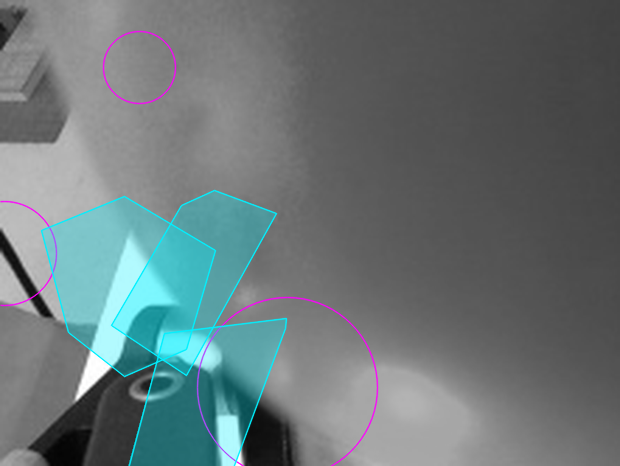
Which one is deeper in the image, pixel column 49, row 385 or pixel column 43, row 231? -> pixel column 43, row 231
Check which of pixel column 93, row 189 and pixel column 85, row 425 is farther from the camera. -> pixel column 93, row 189
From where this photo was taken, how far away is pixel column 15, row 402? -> 0.40 meters
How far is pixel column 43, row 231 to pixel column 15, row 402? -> 0.93 meters
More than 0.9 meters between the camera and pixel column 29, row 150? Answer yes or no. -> yes
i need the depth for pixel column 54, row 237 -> 1.25 meters
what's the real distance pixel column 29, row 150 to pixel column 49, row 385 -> 1.14 meters
